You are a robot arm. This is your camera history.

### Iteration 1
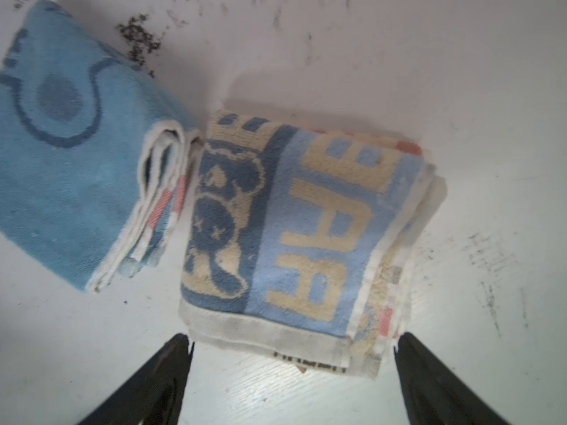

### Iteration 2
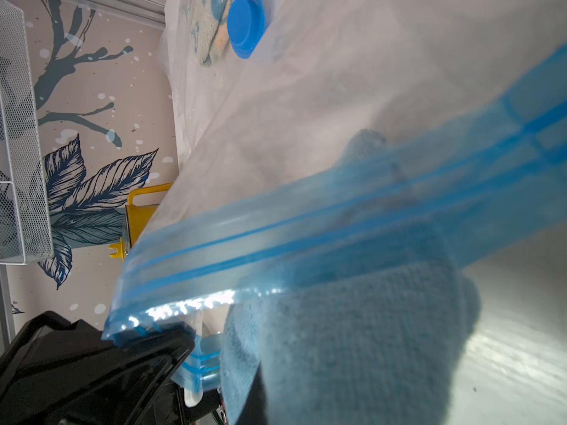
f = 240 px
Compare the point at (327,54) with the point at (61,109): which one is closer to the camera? point at (327,54)
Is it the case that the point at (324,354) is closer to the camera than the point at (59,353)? yes
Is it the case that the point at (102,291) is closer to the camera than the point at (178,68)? no
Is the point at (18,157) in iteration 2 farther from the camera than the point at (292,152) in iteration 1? yes
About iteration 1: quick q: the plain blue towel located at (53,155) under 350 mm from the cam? yes
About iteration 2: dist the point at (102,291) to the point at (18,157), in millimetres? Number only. 329
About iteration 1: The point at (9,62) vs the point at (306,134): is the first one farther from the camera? yes
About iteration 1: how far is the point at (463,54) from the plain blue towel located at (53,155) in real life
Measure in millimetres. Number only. 258
